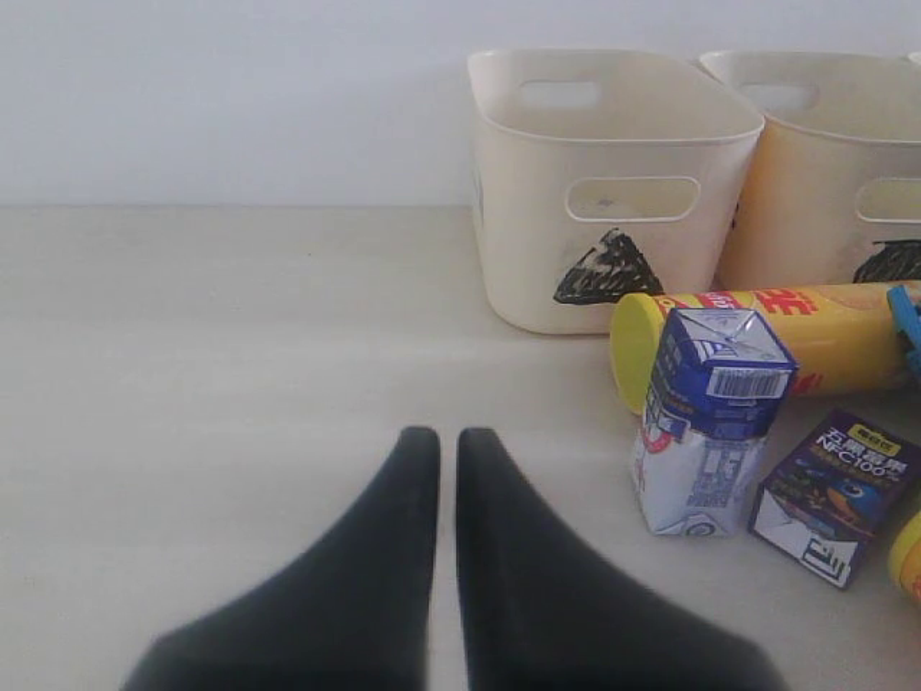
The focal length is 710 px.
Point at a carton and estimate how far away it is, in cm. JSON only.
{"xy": [710, 418], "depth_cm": 30.8}
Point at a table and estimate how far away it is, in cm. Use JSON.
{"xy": [216, 375], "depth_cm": 46.3}
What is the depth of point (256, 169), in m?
0.666
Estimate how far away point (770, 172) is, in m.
0.471
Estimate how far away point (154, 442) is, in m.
0.409
